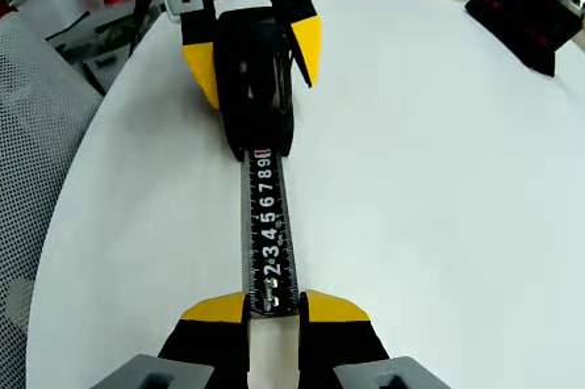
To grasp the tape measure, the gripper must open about 24 mm.
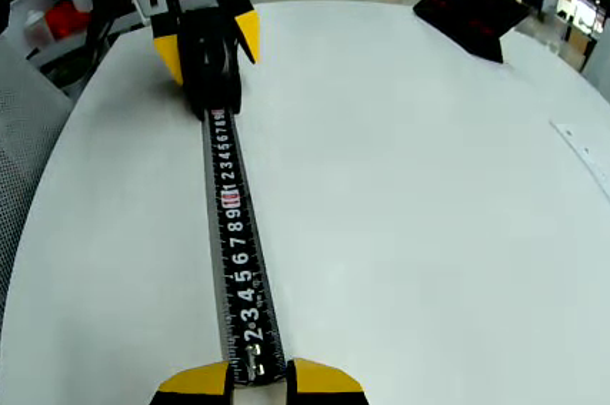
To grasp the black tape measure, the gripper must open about 25 mm.
